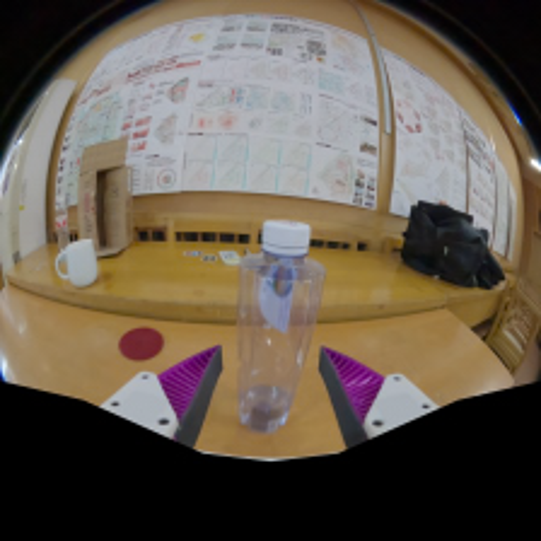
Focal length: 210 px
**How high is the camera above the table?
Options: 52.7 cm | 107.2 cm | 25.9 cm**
25.9 cm

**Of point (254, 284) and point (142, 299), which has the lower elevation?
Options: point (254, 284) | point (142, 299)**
point (142, 299)

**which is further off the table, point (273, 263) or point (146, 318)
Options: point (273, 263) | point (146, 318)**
point (273, 263)

